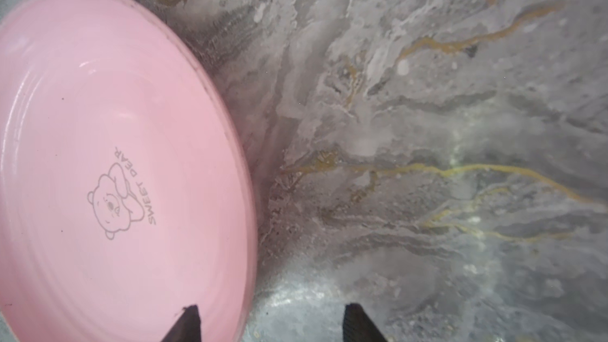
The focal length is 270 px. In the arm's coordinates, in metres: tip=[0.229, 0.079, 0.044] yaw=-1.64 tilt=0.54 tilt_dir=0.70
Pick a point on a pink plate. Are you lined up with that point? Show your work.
Pink plate: pixel (105, 180)
Going straight down, the gripper lands at: (296, 274)
Gap right in the picture ≈ -0.114 m
Gap up in the picture ≈ 0.036 m
Picture right, in the arm's axes = (cos(yaw), sin(yaw)) = (cos(-1.64), sin(-1.64)) = (-0.069, -0.998)
Picture up, in the arm's axes = (-sin(yaw), cos(yaw)) = (0.998, -0.069)
Move = gap right * picture right + gap up * picture up = -0.114 * (-0.069, -0.998) + 0.036 * (0.998, -0.069) = (0.044, 0.111) m
New position = tip + move = (0.229, 0.079) + (0.044, 0.111) = (0.273, 0.190) m
Length of the move = sqrt(0.044^2 + 0.111^2) = 0.119 m
Lined up (within 0.02 m)? 0.119 >= 0.02, so no
